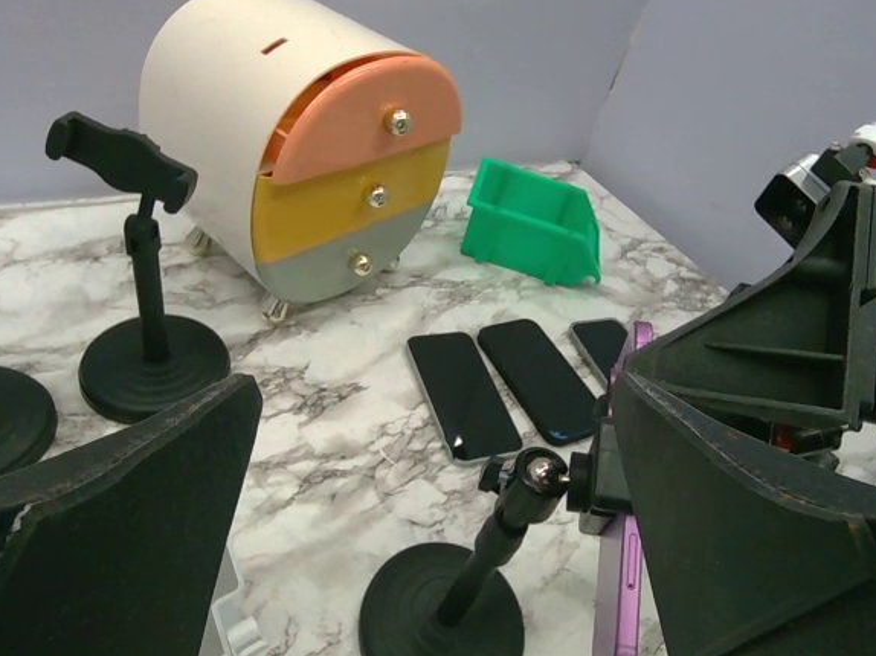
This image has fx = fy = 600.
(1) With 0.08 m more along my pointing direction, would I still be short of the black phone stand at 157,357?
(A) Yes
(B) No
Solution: (A) Yes
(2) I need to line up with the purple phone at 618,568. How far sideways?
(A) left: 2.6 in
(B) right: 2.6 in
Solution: (B) right: 2.6 in
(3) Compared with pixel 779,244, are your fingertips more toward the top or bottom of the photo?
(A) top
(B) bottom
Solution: (B) bottom
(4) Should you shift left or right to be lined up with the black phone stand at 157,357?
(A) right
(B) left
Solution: (B) left
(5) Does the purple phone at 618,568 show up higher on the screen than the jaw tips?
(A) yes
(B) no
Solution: (B) no
